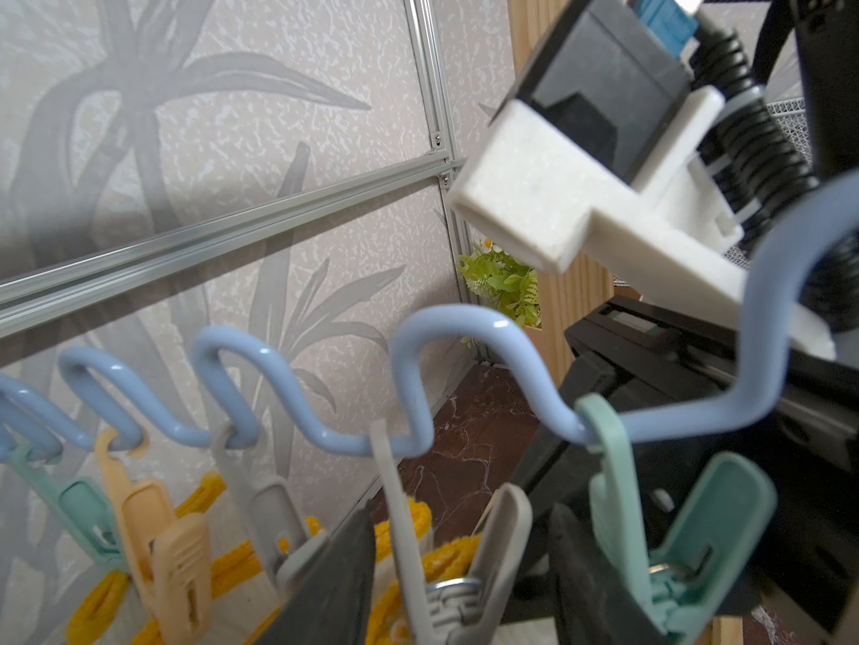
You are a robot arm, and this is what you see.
Pointing the TCP at the grey clip at pixel (450,585) means moving it in the image down.
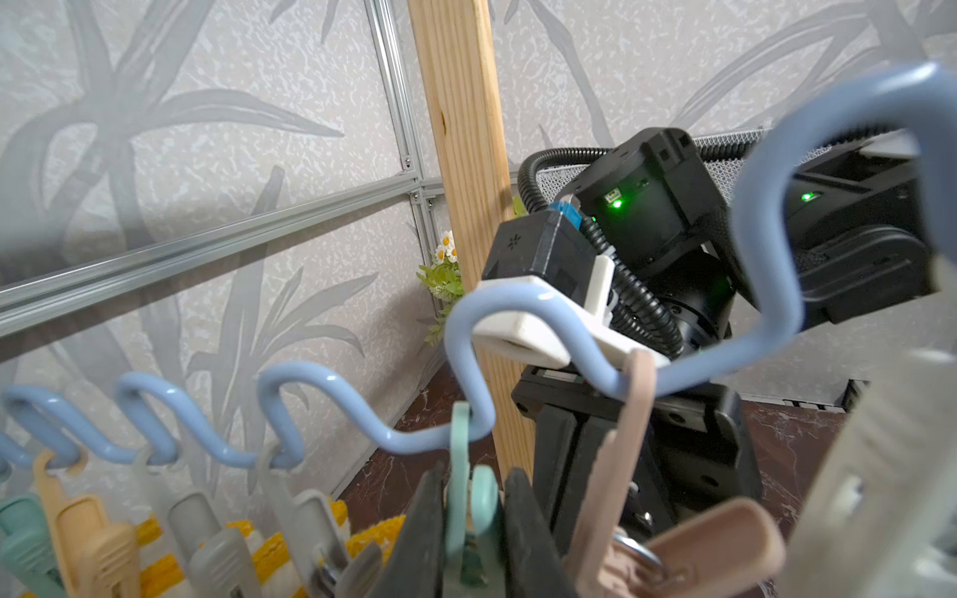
Pointing the TCP at the mint-green clip at pixel (459,466) means moving it in the image up.
